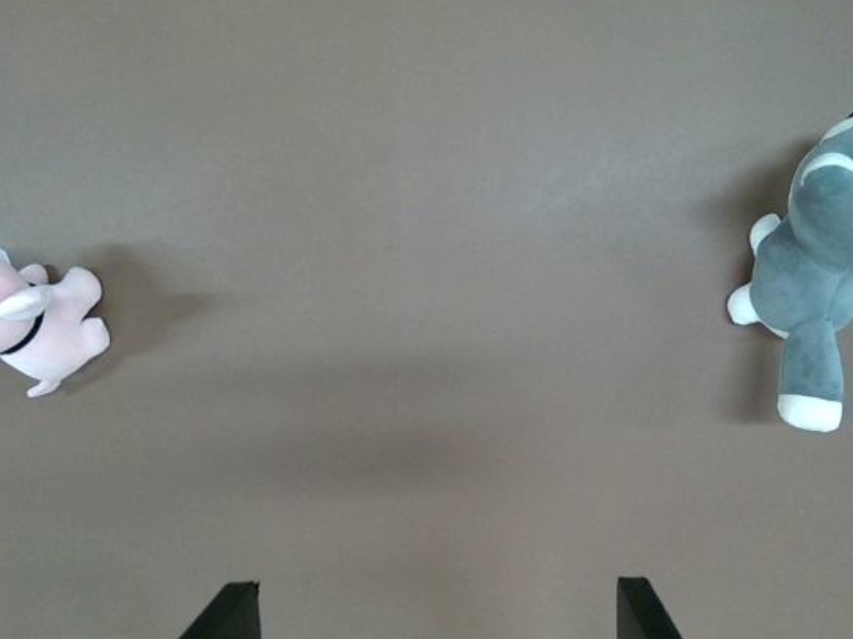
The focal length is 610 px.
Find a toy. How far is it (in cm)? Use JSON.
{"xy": [30, 321], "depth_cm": 55.7}
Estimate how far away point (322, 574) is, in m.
0.705
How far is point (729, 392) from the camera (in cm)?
64.2
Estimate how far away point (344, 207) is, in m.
0.627
